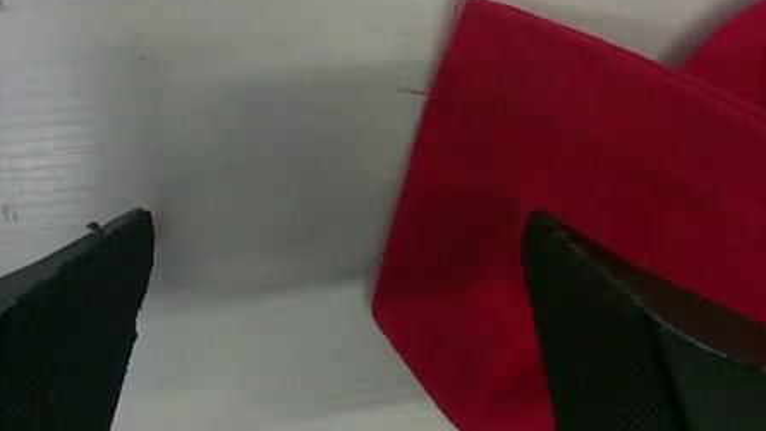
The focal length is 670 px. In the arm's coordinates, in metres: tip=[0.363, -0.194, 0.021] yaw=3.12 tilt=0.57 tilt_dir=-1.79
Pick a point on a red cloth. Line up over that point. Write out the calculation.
Red cloth: pixel (730, 172)
Where the gripper would land: (326, 240)
Gap right in the image ≈ 0.082 m
Gap up in the image ≈ 0.024 m
Image right, in the arm's axes = (cos(yaw), sin(yaw)) = (cos(3.12), sin(3.12)) = (-1.000, 0.022)
Image up, in the arm's axes = (-sin(yaw), cos(yaw)) = (-0.022, -1.000)
Move = gap right · image right + gap up · image up = 0.082 · (-1.000, 0.022) + 0.024 · (-0.022, -1.000) = (-0.083, -0.022) m
Target = tip + move = (0.363, -0.194) + (-0.083, -0.022) = (0.280, -0.216) m
Length of the move = √((-0.083)² + (-0.022)²) = 0.086 m
Lined up already (within 0.02 m)? 0.086 ≥ 0.02, so no
